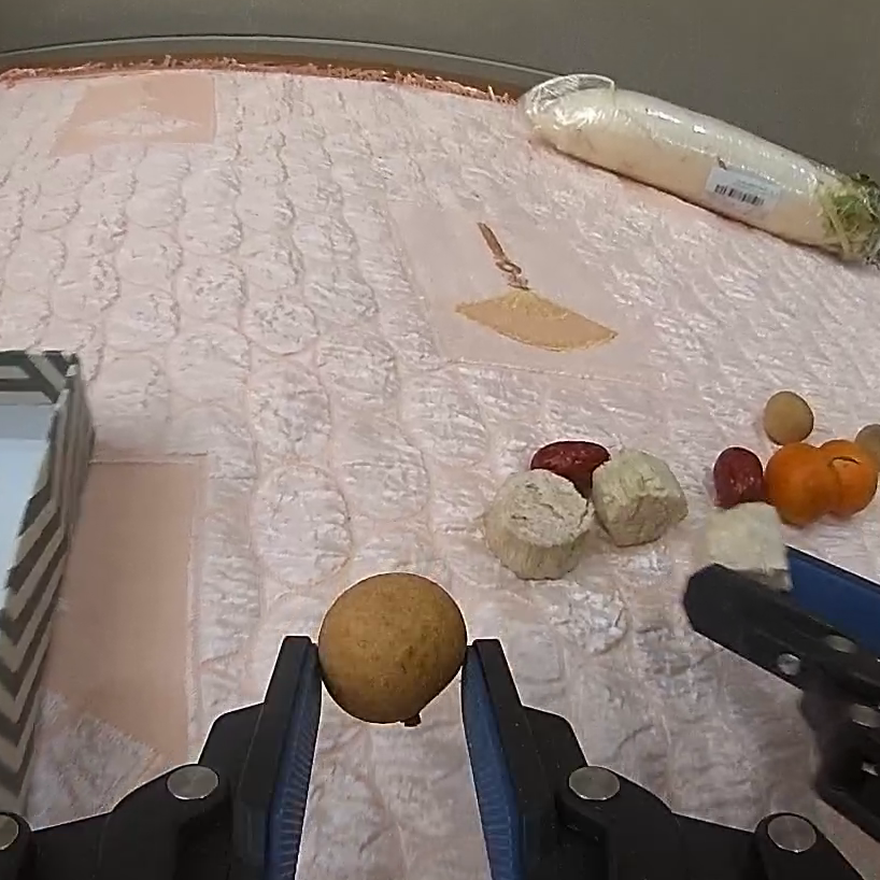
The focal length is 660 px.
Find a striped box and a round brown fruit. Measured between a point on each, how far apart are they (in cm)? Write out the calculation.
Striped box: at (41, 531), depth ≈ 14.5 cm
Round brown fruit: at (391, 626), depth ≈ 11.2 cm
Gap across the image ≈ 8.5 cm
Depth gap = 14.5 − 11.2 = 3.3 cm
Distance = √(gap across the image² + depth gap²) = √(8.5² + 3.3²) = 9.1 cm
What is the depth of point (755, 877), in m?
0.061
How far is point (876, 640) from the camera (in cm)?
14.5
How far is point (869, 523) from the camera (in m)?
0.248
